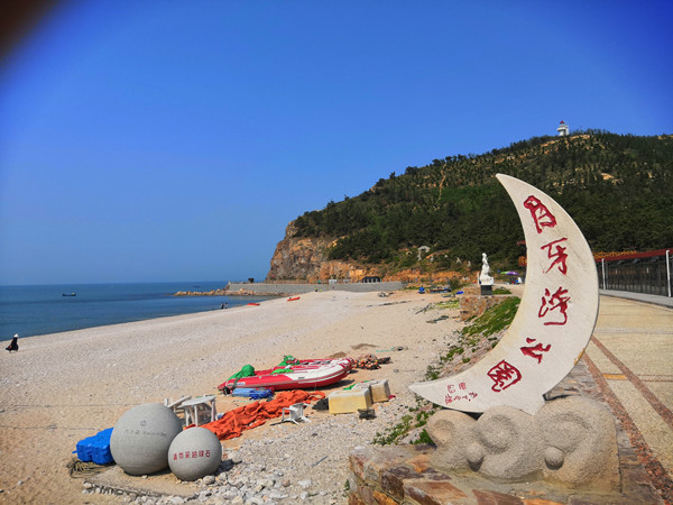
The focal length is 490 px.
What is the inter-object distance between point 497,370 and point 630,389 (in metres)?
3.15

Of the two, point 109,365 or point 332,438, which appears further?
point 109,365

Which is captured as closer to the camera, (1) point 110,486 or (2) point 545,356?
(2) point 545,356

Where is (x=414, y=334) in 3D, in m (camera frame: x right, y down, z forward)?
(3.61, 3.81, 22.44)

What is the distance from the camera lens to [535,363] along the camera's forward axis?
565 cm

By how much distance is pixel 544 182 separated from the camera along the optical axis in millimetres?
71812

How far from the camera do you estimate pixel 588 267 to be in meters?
5.36

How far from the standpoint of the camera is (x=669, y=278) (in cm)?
2216

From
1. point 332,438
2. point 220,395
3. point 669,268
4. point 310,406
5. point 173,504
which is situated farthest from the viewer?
point 669,268

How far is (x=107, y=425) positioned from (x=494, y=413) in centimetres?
975

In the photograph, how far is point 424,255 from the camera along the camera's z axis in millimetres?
69625

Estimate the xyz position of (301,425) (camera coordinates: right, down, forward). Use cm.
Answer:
(-75, 366, 1024)

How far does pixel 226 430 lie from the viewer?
996 centimetres

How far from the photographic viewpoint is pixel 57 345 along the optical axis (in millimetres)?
27750

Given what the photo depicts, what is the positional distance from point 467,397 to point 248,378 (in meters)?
9.22

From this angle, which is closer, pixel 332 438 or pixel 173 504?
pixel 173 504

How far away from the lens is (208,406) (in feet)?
36.0

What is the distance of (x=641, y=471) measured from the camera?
491 cm

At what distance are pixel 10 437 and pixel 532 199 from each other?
1192 centimetres

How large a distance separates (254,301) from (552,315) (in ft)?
237

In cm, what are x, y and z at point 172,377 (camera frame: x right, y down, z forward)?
(-576, 439, 1702)

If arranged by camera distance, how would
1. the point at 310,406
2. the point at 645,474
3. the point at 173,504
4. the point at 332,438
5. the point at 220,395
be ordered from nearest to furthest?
1. the point at 645,474
2. the point at 173,504
3. the point at 332,438
4. the point at 310,406
5. the point at 220,395

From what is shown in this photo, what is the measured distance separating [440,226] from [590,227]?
26973 mm
